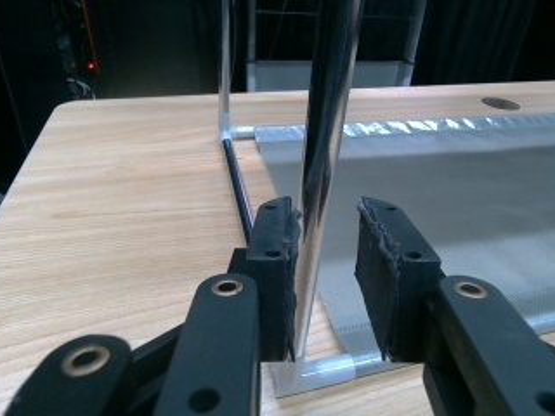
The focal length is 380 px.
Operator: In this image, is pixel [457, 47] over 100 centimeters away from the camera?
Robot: Yes.
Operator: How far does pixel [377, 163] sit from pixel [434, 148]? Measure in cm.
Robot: 7.8 centimeters.
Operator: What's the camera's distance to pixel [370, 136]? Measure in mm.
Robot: 394 millimeters.
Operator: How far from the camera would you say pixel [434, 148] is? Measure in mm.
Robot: 376 millimeters.
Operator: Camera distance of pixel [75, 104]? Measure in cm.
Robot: 43.8 centimeters.
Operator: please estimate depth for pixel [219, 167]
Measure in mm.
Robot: 327 millimeters.
